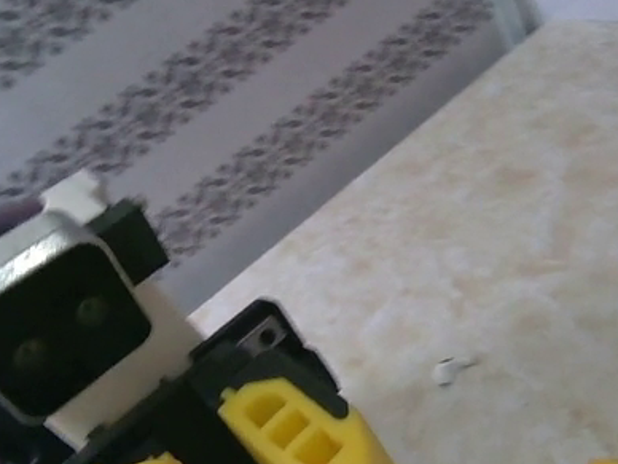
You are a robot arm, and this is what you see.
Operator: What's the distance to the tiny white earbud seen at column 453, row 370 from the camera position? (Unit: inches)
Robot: ~18.3 in
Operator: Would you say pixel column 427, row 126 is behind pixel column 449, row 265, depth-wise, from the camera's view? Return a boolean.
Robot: true
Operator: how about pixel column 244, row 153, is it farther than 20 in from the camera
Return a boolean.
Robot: true
